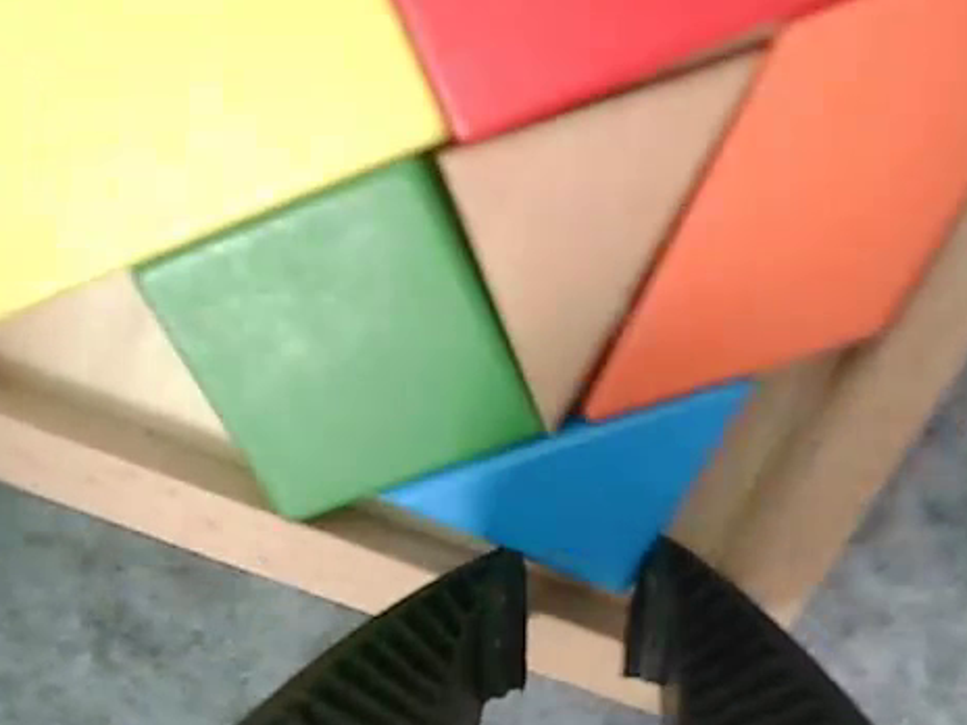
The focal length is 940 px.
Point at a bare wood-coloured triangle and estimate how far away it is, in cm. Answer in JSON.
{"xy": [580, 228], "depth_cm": 10.5}
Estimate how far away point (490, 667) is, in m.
0.11
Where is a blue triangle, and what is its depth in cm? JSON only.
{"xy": [572, 480], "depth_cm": 12.0}
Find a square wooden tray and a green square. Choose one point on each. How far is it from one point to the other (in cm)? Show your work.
Square wooden tray: pixel (903, 394), depth ≈ 11.3 cm
Green square: pixel (342, 332), depth ≈ 11.1 cm
Gap in the image plane ≈ 6.7 cm
Depth gap = 11.3 − 11.1 = 0.2 cm
Straight-line distance = √(gap in the image plane² + depth gap²) = √(6.7² + 0.2²) = 6.7 cm
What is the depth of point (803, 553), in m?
0.12
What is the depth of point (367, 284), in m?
0.11
